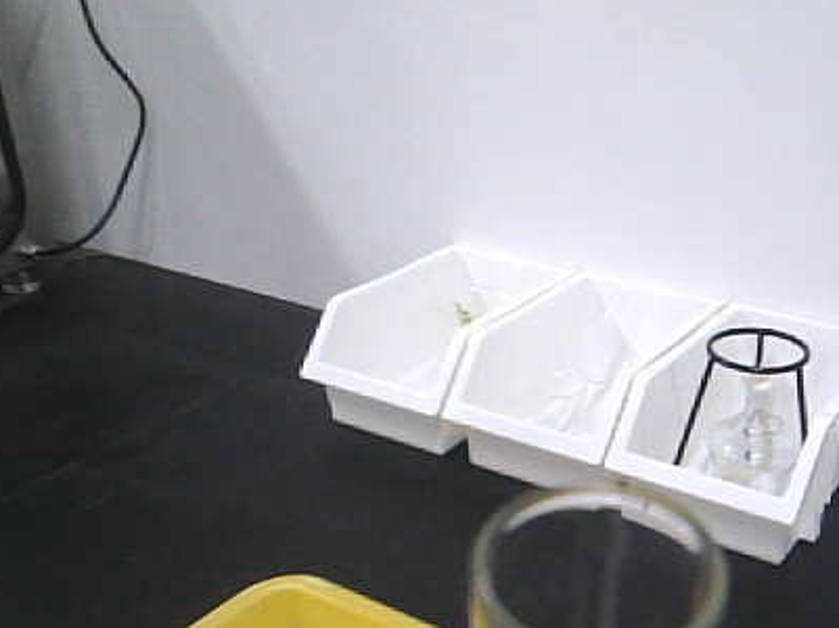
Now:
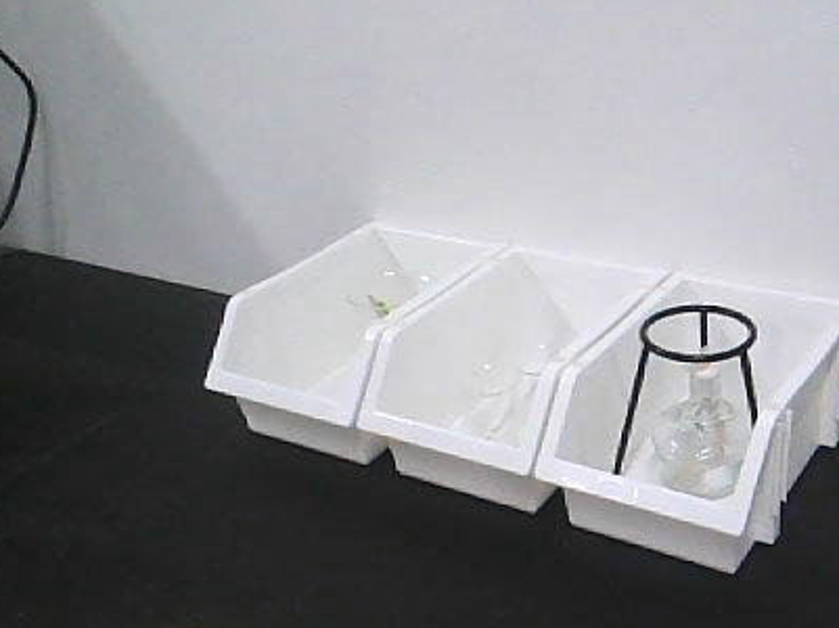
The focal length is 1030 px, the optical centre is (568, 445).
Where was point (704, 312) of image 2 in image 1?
[761, 335]
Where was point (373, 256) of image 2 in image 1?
[454, 274]
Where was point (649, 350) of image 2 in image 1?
[715, 361]
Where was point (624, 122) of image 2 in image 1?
[697, 166]
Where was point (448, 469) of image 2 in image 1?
[521, 461]
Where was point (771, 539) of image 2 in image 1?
[812, 537]
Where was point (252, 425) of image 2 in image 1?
[336, 416]
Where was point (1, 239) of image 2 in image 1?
[92, 243]
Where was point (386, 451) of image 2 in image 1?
[462, 442]
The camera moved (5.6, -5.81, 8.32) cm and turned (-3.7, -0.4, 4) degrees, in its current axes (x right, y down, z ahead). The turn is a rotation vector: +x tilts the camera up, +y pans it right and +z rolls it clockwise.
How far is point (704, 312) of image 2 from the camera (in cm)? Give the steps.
In image 1: (761, 335)
Lens distortion: small
Without the rotation = (761, 335) rotated by (3.7, 0.4, -4) degrees = (760, 253)
Parallax in y = 253 - 312 = -59 px
Pixels from centre = 253 - 445 = -192 px
Depth = (focal length * move down - pixels from centre * move ahead) / parallax = (1030 * (-5.81) - (-192) * 8.32) / (-59) = (-5984.3 - (-1597.44)) / (-59) = -4386.86 / (-59) = 74.4 cm
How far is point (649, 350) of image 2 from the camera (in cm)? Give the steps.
In image 1: (715, 361)
Lens distortion: small
Without the rotation = (715, 361) rotated by (3.7, 0.4, -4) degrees = (715, 283)
Parallax in y = 283 - 350 = -67 px
Pixels from centre = 283 - 445 = -162 px
Depth = (focal length * move down - pixels from centre * move ahead) / parallax = (1030 * (-5.81) - (-162) * 8.32) / (-67) = (-5984.3 - (-1347.84)) / (-67) = -4636.46 / (-67) = 69.2 cm
